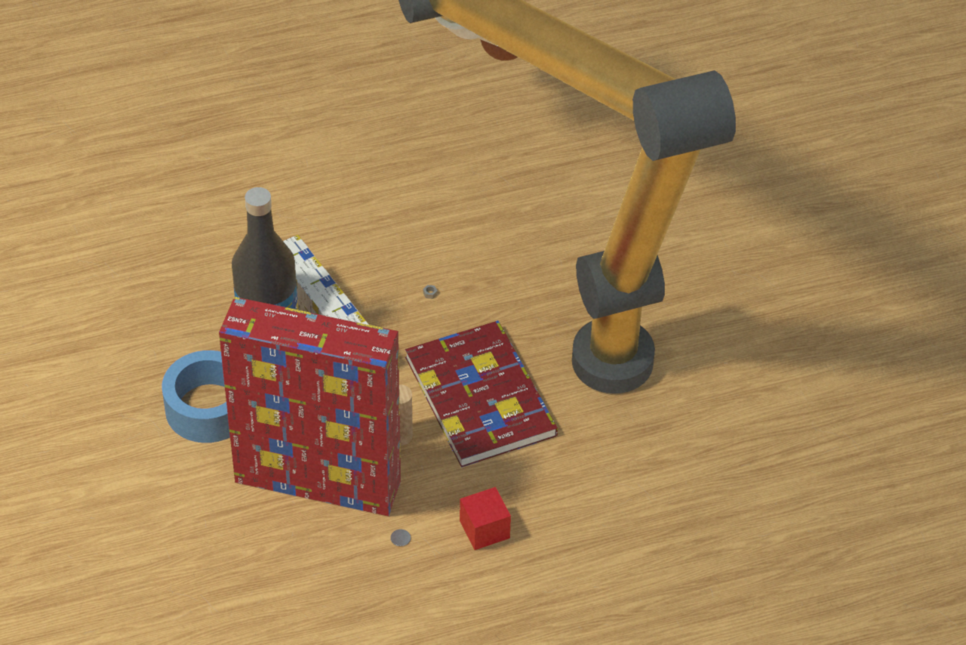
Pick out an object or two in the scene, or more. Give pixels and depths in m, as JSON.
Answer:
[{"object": "book", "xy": [481, 393], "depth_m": 2.908}, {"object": "box", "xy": [312, 405], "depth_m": 2.677}]

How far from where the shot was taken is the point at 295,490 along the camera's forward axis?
2814 millimetres

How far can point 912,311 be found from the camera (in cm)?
302.9

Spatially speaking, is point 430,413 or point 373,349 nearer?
point 373,349

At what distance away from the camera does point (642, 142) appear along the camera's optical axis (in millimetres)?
2491

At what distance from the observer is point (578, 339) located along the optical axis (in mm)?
2944

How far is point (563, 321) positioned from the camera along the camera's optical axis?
3009 mm

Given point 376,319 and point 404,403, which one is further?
point 376,319

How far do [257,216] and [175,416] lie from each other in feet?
0.946

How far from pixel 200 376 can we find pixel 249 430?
197mm

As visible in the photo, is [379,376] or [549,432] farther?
[549,432]

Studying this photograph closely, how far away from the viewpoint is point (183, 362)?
2.892 m

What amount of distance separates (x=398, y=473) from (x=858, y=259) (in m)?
0.703

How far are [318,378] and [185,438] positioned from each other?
31.0cm

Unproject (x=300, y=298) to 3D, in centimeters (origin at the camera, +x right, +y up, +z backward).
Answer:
(-22.7, 3.0, -293.5)

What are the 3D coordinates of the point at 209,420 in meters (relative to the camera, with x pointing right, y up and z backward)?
(-0.330, -0.118, -2.839)

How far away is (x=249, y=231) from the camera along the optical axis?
2.760 metres

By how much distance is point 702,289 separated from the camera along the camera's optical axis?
3.047 meters
